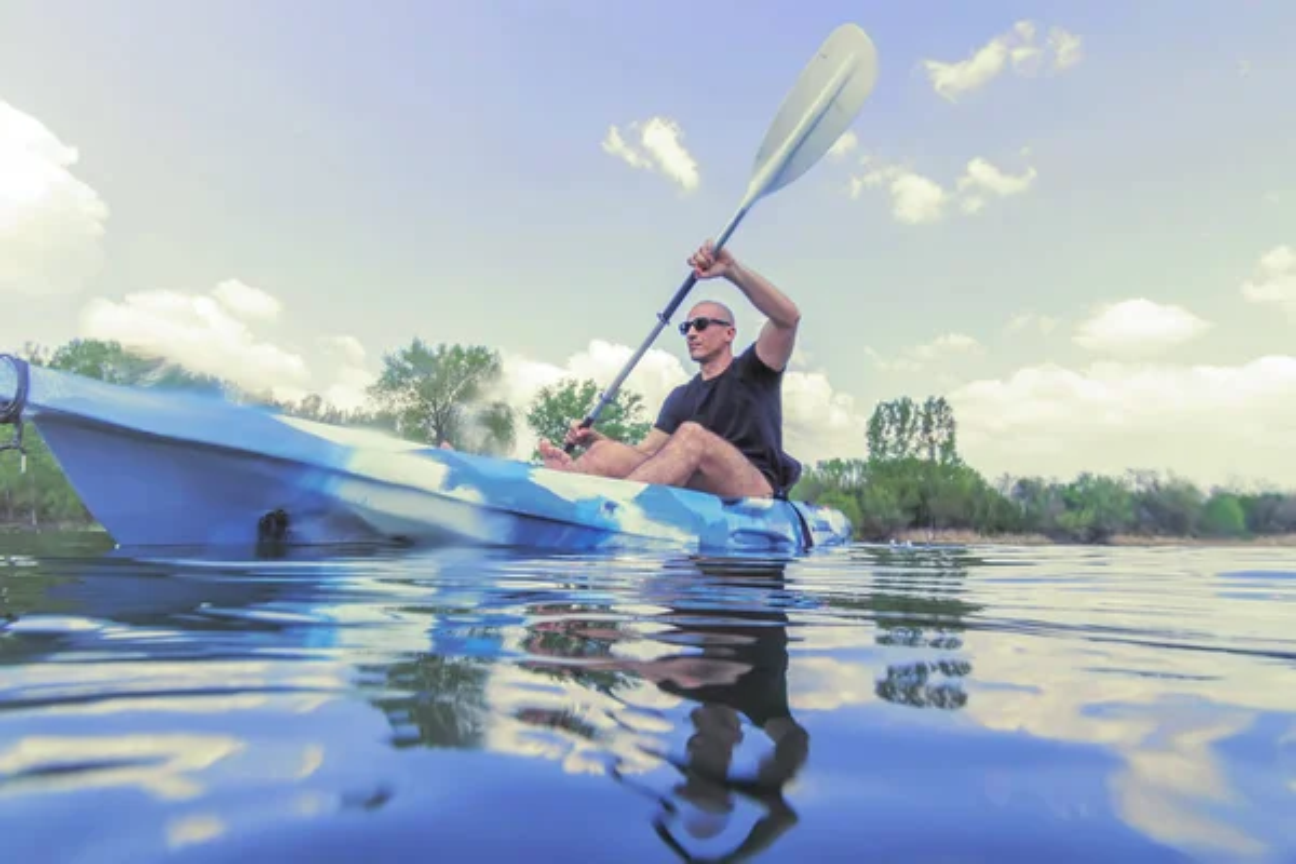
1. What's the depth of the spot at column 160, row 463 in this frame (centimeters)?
251.1 centimeters.
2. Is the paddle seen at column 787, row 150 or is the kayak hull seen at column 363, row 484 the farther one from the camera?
The paddle.
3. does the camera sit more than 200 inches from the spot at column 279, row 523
No.
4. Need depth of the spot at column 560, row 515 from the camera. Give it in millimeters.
2689 millimeters.
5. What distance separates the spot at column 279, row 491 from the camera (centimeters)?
259.8 centimeters.
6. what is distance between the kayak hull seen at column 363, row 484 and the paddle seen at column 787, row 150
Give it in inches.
66.8 inches.
